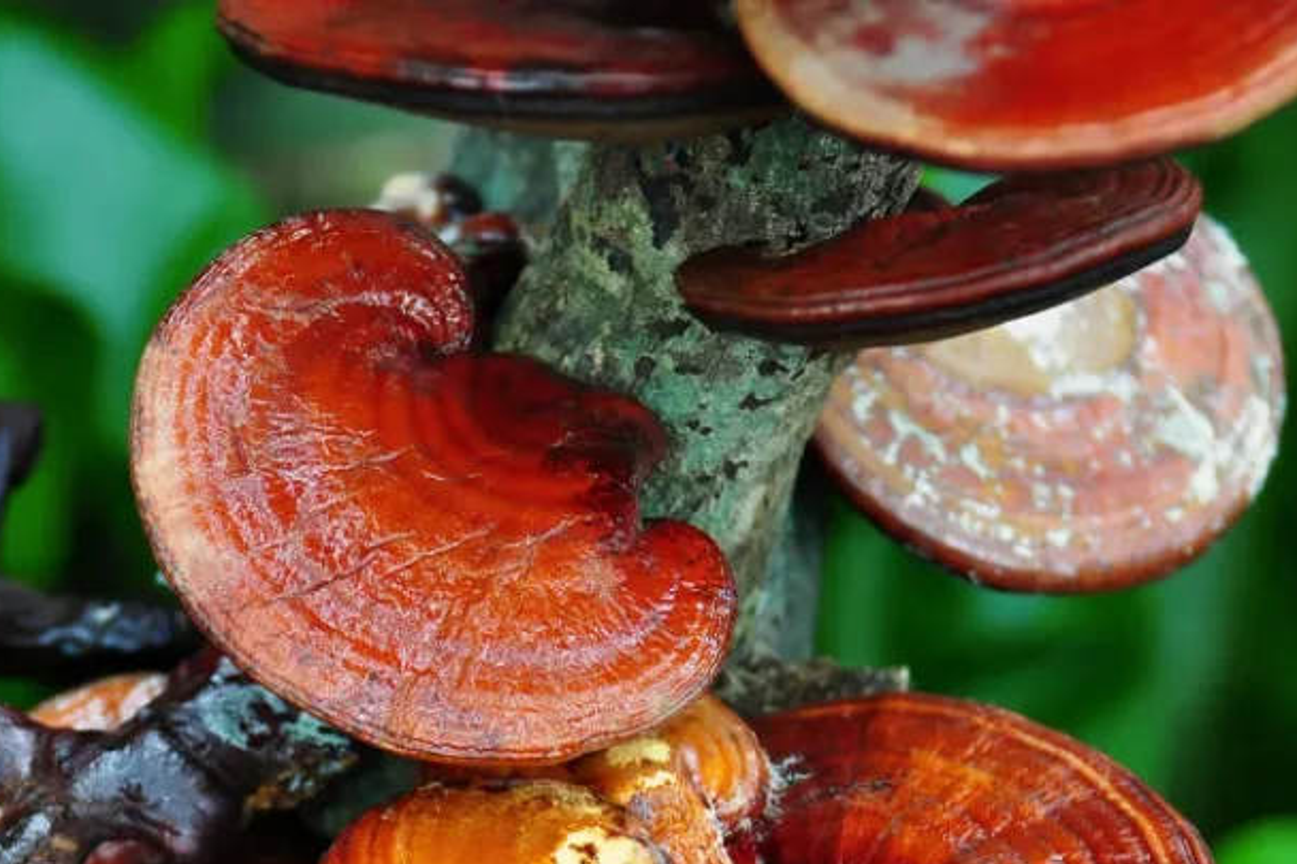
What's the camera's distance to the reishi mushroom at pixel (x=412, y=508), in centimeters? Round it. Return JSON. -> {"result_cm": 47}
Which is nearer to us in this shot, pixel (x=1125, y=455) or pixel (x=530, y=504)? Return JSON. -> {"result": "pixel (x=530, y=504)"}
Where along the depth axis is pixel (x=828, y=843), counting from the camera, in centimeters? Round it. Return JSON. -> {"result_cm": 52}
Say the depth of pixel (x=982, y=374). In centimeters, please. Round it. Return JSON. -> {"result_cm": 58}
